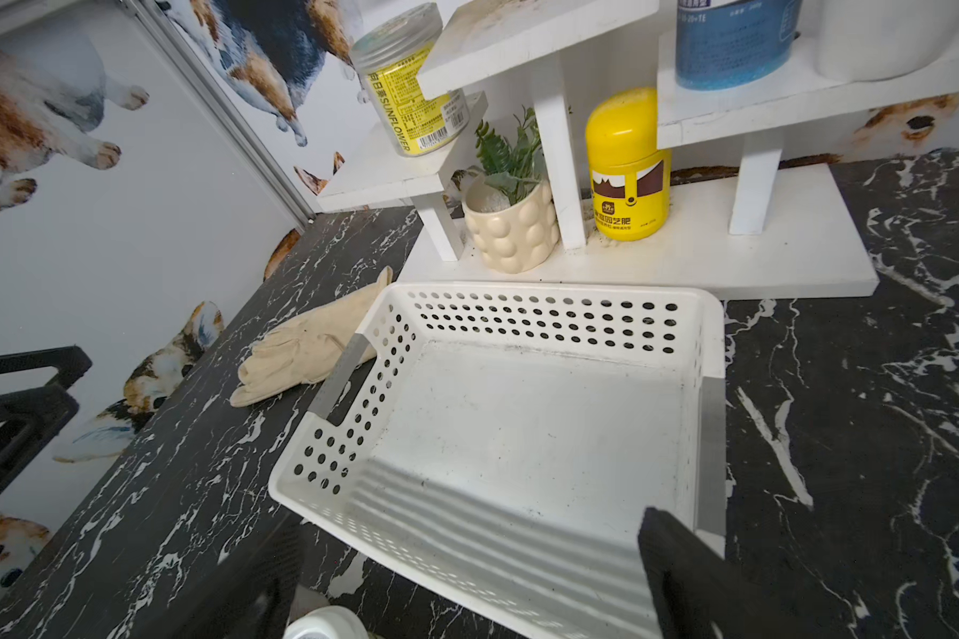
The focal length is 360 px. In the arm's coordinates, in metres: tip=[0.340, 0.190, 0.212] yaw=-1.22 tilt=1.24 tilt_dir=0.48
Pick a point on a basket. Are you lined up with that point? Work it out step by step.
Basket: at (530, 328)
Going straight down, the gripper lands at: (580, 624)
Offset right in the image ~ -0.003 m
Offset up in the image ~ 0.207 m
Image right, in the arm's axes = (cos(yaw), sin(yaw)) = (cos(-1.22), sin(-1.22)) = (0.344, -0.939)
Image up, in the arm's axes = (-sin(yaw), cos(yaw)) = (0.939, 0.344)
Move = offset right * image right + offset up * image up = -0.003 * (0.344, -0.939) + 0.207 * (0.939, 0.344) = (0.193, 0.074) m
Goal = tip + move = (0.340, 0.190) + (0.193, 0.074) = (0.533, 0.264) m
Distance to move = sqrt(0.193**2 + 0.074**2) = 0.207 m
Lined up (within 0.02 m)? 0.207 >= 0.02, so no
